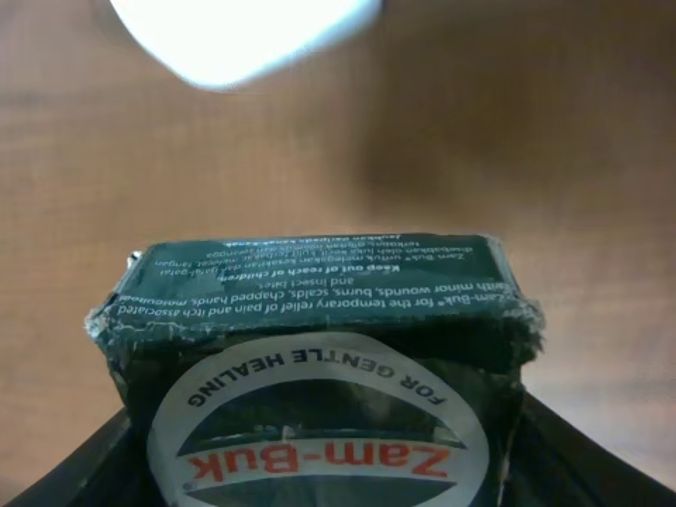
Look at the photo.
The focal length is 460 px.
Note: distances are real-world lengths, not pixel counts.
The spot at (573, 338) lies at a distance from the spot at (131, 80) of about 23.3 centimetres.
In camera coordinates, the spot at (14, 140) has a depth of 24.8 centimetres.
From the viewpoint of this photo, the spot at (662, 431) is 16.9 centimetres away.
The camera sees the spot at (348, 182) at a depth of 19.7 centimetres.
The spot at (638, 216) is at a depth of 17.0 centimetres.
